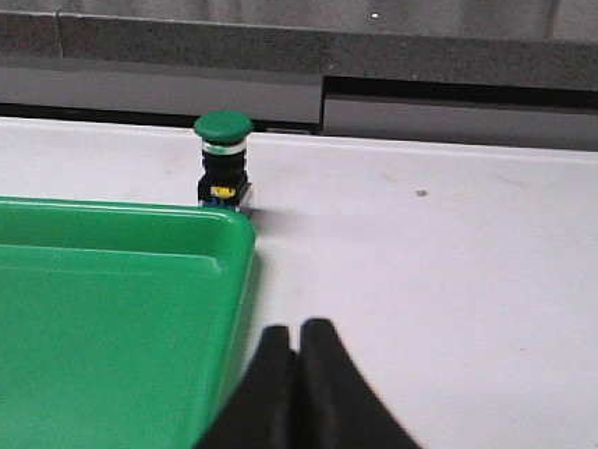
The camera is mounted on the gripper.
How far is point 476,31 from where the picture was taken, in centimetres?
55.4 cm
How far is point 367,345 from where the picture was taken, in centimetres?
38.0 cm
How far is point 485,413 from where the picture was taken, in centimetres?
34.2 cm
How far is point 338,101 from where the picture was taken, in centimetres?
59.5 cm
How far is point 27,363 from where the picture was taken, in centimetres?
35.9 cm
